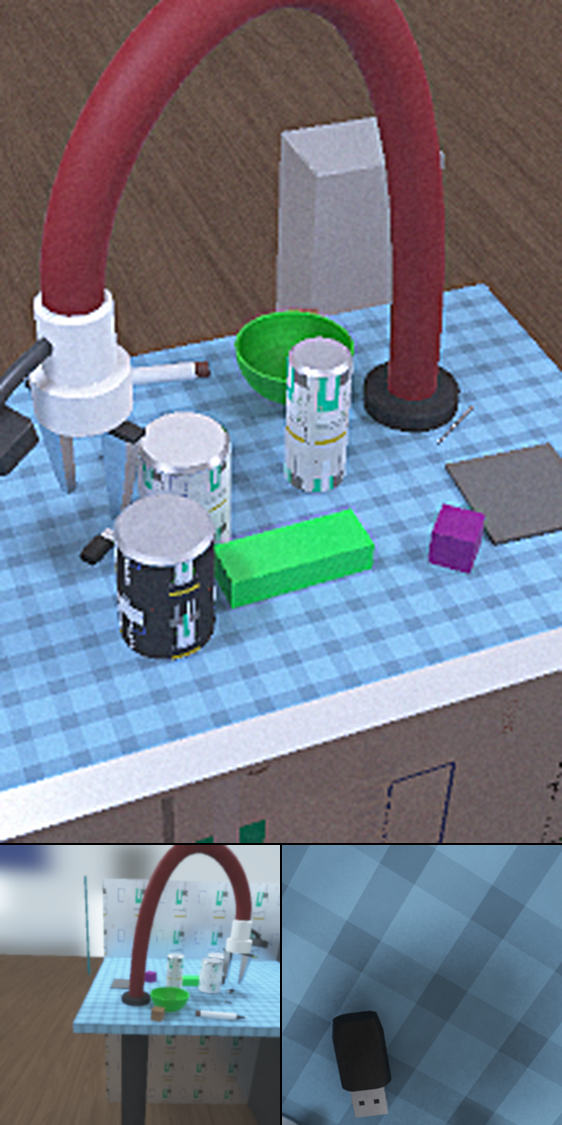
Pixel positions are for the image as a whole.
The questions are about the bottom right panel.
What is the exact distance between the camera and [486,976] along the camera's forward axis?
0.534ft

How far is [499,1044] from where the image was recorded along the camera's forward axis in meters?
0.171

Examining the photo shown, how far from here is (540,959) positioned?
0.529 feet

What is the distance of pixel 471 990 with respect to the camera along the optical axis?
0.164 metres

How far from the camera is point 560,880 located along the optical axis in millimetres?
153

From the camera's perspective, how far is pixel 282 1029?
6.61 inches

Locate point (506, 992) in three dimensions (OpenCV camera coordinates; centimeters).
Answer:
(2.9, 0.3, 16.5)

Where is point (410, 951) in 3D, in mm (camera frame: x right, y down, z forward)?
(-4, -11, 160)

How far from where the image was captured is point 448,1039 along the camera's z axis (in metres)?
0.170

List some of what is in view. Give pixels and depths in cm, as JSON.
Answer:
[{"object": "plug", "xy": [362, 1061], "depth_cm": 16.0}]

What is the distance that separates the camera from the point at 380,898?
0.154 metres
